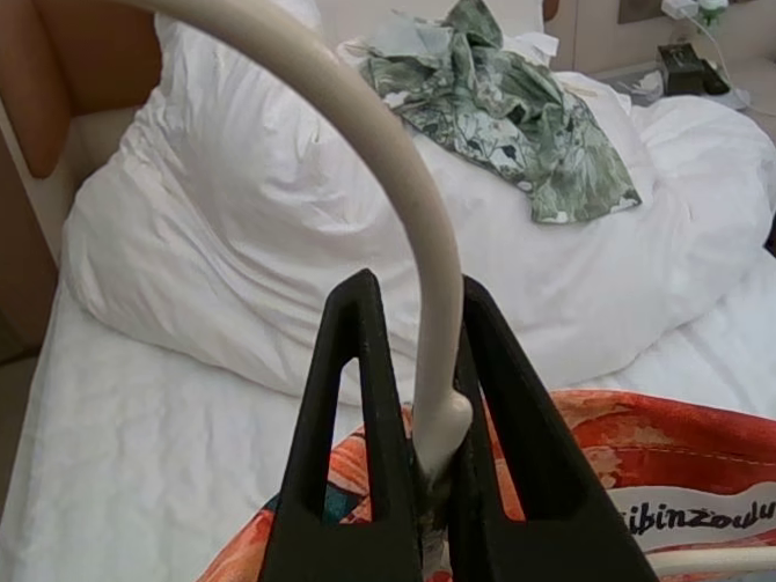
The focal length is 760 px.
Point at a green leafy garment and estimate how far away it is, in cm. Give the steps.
Pixel: (484, 101)
Endpoints: (398, 14), (596, 217)
Size in pixels = sqrt((596 - 398)**2 + (217 - 14)**2) = 284 px
Actual size ~ 38.6 cm
Distance = focal length * actual size / size in pixels = 760 * 38.6 / 284 = 103.3 cm
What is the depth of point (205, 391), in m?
1.122
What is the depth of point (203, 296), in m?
1.111
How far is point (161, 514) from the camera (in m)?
0.957
